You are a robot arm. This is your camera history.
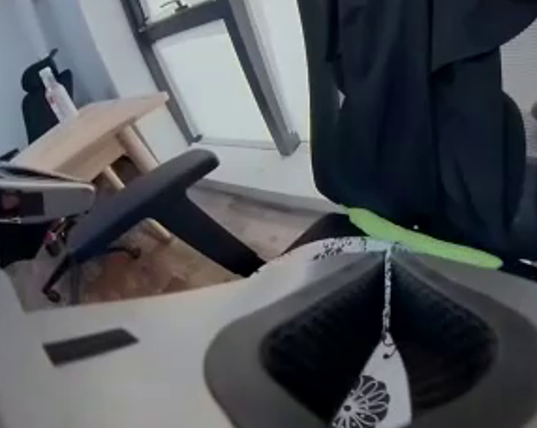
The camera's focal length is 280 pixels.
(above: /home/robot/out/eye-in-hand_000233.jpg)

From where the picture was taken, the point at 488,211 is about 29.8 cm away.
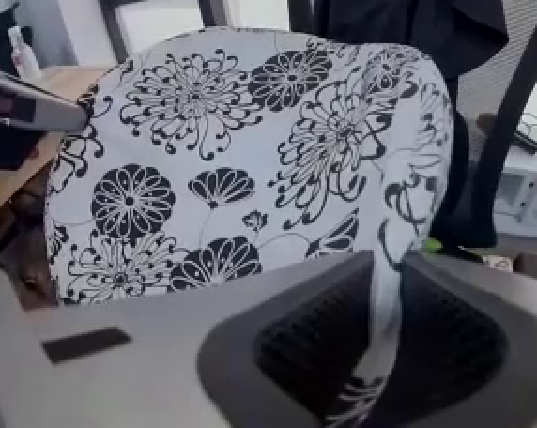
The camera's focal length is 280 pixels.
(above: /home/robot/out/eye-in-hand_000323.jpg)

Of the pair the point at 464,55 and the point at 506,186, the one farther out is the point at 506,186.
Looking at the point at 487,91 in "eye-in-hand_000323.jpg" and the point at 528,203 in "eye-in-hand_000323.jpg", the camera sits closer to the point at 487,91 in "eye-in-hand_000323.jpg".
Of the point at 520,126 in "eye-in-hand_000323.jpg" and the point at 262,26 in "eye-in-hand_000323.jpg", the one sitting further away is the point at 262,26 in "eye-in-hand_000323.jpg".
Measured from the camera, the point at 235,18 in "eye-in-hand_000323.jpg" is 113.8 cm away.
